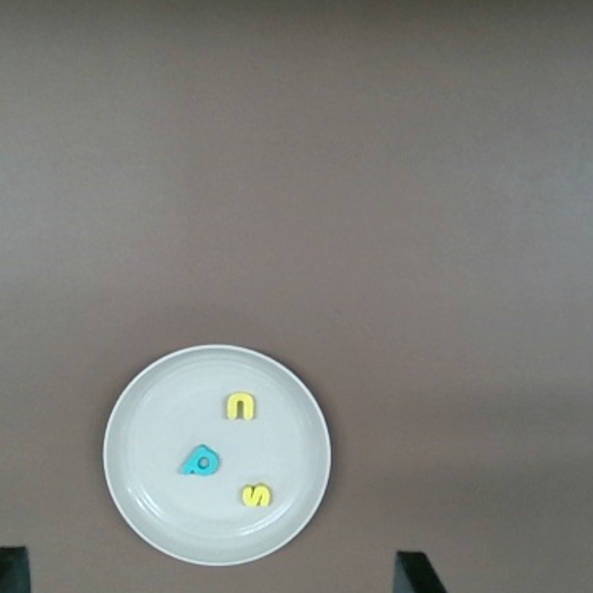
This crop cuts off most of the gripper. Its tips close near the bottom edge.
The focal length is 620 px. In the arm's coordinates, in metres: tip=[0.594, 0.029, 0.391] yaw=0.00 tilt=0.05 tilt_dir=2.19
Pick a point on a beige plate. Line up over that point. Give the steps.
Beige plate: at (155, 432)
Going straight down, the gripper lands at: (255, 375)
Offset right in the picture ≈ -0.090 m
Offset up in the picture ≈ -0.051 m
Picture right, in the arm's axes = (cos(yaw), sin(yaw)) = (cos(0.00), sin(0.00)) = (1.000, 0.000)
Picture up, in the arm's axes = (-sin(yaw), cos(yaw)) = (0.000, 1.000)
Move = offset right × picture right + offset up × picture up = -0.090 × (1.000, 0.000) + (-0.051) × (0.000, 1.000) = (-0.090, -0.051) m
Target = tip + move = (0.594, 0.029) + (-0.090, -0.051) = (0.504, -0.022) m
Distance to move = √((-0.090)² + (-0.051)²) = 0.103 m
Already lined up (within 0.02 m)? 0.103 ≥ 0.02, so no
